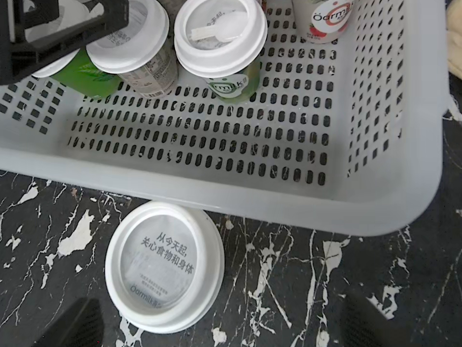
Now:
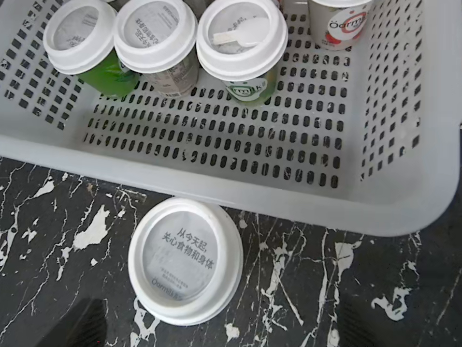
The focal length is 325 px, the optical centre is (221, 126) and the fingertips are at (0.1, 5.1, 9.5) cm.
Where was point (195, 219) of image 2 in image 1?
[175, 223]
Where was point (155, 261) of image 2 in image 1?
[134, 267]
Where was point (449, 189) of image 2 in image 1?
[432, 184]
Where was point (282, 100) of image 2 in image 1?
[268, 96]
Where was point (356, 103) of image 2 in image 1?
[343, 97]
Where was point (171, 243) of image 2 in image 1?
[150, 248]
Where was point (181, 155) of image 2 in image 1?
[166, 156]
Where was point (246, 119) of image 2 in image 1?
[231, 117]
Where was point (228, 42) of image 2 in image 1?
[206, 37]
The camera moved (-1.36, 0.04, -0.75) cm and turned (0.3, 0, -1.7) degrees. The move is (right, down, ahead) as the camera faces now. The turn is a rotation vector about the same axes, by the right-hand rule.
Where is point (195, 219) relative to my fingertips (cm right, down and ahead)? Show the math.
In image 1: (175, 223)
Lens distortion: small
Without the rotation = (175, 223) rotated by (-0.3, 0, 1.7) degrees = (172, 223)
Shift in x = 172 − 195 = -23 px
Pixels from centre = 172 − 221 = -49 px
Depth = (focal length × move right − pixels from centre × move ahead) ÷ shift = (325 × (-1.36) − (-49) × (-0.75)) ÷ (-23) = (-442 − 36.75) ÷ (-23) = -478.75 ÷ (-23) = 20.8 cm
Right of the camera ≈ -1.6 cm
Down from the camera ≈ 5.5 cm
Offset = (right, down, depth) − fingertips = (-1.6, 5.5, 20.8) − (0.1, 5.1, 9.5) = (-1.7, 0.4, 11.3) cm
If I closed now, would that point be between the fingertips? no
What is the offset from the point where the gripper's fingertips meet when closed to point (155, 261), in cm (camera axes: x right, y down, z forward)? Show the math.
In image 1: (134, 267)
Lens distortion: small
Without the rotation = (134, 267) rotated by (-0.3, 0, 1.7) degrees = (130, 266)
Shift in x = 130 − 155 = -25 px
Pixels from centre = 130 − 221 = -91 px
Depth = (focal length × move right − pixels from centre × move ahead) ÷ shift = (325 × (-1.36) − (-91) × (-0.75)) ÷ (-25) = (-442 − 68.25) ÷ (-25) = -510.25 ÷ (-25) = 20.4 cm
Right of the camera ≈ -4.1 cm
Down from the camera ≈ 7.9 cm
Offset = (right, down, depth) − fingertips = (-4.1, 7.9, 20.4) − (0.1, 5.1, 9.5) = (-4.2, 2.8, 10.9) cm
If I closed now, would that point be between the fingertips? no
